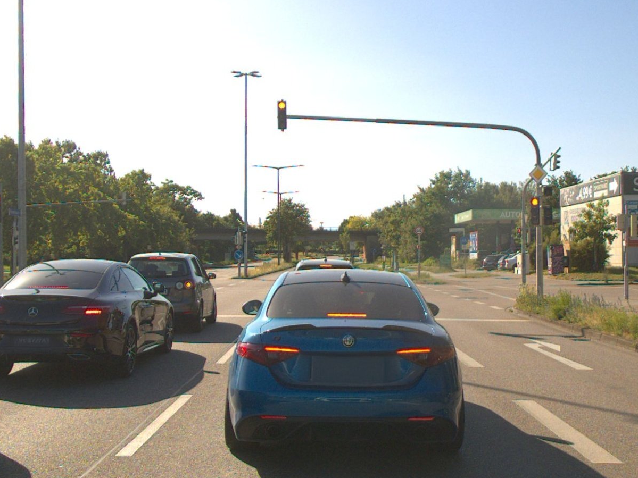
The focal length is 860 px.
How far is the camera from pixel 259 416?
238 inches

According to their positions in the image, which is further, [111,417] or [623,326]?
[623,326]

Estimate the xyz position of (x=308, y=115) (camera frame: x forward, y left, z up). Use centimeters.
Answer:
(2611, 31, 356)

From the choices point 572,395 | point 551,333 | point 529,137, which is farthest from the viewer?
point 529,137

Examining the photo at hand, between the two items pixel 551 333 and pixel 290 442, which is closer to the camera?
pixel 290 442

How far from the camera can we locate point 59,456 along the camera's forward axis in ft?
21.8

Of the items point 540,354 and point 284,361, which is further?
point 540,354

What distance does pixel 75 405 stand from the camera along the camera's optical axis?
888cm

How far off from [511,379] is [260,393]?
5.93m

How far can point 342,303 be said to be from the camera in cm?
624

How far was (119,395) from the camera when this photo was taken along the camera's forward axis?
9584mm

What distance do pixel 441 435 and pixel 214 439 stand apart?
183 centimetres

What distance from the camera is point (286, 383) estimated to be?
613 cm

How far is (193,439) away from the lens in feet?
23.9

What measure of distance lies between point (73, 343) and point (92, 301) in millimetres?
541

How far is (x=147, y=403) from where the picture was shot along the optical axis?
8.99 m

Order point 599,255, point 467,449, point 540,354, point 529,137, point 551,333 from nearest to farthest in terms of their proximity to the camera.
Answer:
1. point 467,449
2. point 540,354
3. point 551,333
4. point 529,137
5. point 599,255

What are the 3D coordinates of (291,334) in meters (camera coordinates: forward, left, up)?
(6.13, 0.20, -0.65)

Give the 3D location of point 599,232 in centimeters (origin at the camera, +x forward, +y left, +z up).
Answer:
(5409, -1788, 43)

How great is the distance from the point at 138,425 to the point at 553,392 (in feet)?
16.2

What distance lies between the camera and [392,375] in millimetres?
6125

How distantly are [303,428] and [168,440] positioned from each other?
1.72m

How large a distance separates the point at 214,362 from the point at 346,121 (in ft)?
48.4
